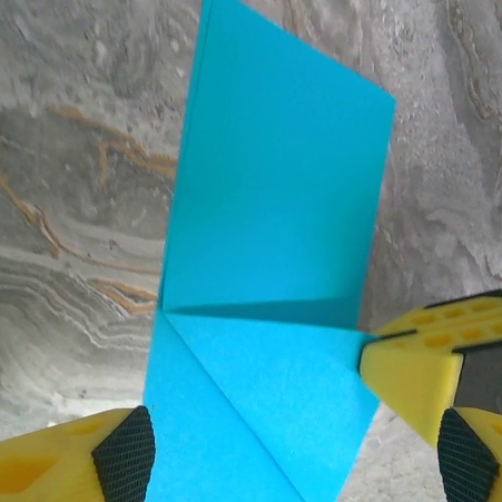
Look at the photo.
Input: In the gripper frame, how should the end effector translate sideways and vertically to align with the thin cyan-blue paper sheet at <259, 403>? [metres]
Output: Move the gripper 0.013m left and 0.040m down.
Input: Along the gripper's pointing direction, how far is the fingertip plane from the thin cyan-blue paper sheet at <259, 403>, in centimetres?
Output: Something like 5.2cm.
